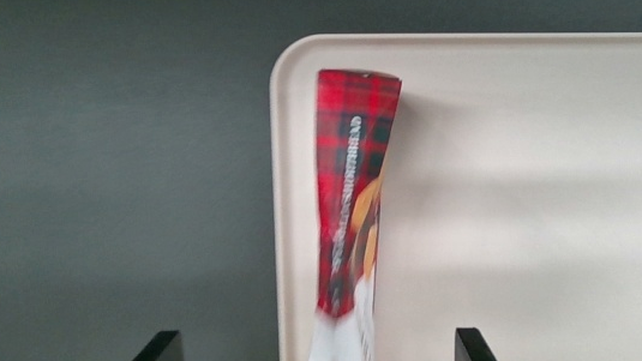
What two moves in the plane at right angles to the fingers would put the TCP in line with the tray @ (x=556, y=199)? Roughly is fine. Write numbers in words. Six inches right, one inch up
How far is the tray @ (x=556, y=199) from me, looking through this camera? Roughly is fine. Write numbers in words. Thirteen inches
